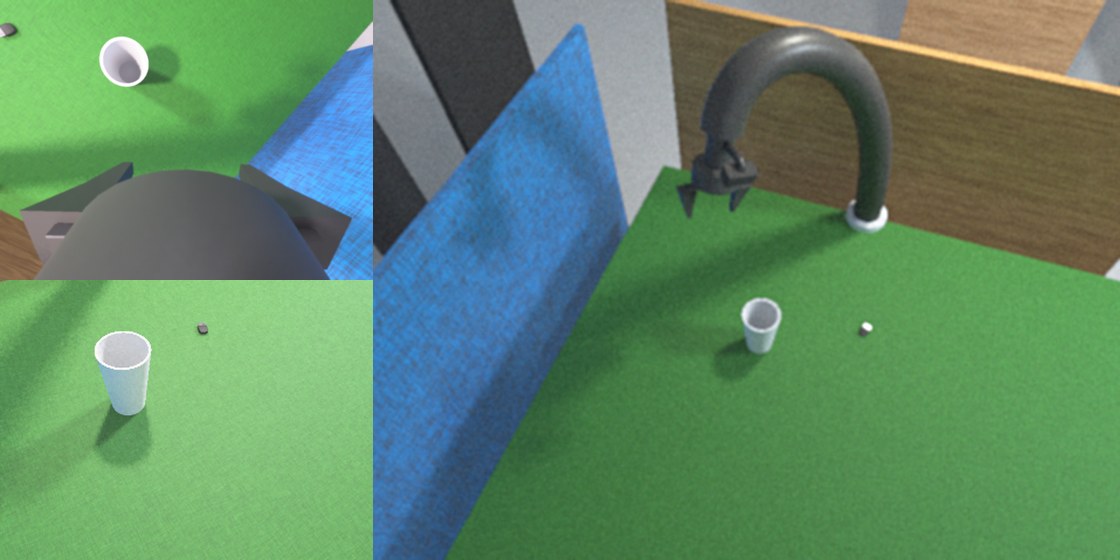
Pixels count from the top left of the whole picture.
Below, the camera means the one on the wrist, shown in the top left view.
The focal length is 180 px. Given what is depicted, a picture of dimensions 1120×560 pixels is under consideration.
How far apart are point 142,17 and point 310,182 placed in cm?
56.4

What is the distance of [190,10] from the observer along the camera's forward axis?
384 millimetres

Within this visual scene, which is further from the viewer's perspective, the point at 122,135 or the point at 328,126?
the point at 328,126

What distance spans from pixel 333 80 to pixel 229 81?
0.504 m

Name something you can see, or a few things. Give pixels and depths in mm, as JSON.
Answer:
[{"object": "plug", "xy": [6, 30], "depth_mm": 318}, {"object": "cup", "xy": [124, 61], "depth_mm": 366}]

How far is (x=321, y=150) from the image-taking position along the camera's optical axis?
1.708 feet

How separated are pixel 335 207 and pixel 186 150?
1.160 feet

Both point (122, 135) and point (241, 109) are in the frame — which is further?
point (241, 109)

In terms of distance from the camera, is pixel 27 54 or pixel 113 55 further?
pixel 27 54

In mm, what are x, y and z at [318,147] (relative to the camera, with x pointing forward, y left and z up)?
(531, -387, -22)

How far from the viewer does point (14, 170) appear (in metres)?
0.370

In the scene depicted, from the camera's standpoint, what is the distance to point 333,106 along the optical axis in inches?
23.19

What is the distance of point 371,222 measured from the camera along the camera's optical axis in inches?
13.44

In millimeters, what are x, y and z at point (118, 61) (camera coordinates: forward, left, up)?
(346, 130, 150)

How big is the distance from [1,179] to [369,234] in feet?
2.353

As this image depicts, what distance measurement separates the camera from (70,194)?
0.260ft

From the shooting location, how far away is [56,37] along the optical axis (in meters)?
0.341

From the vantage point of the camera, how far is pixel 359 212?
1.194ft
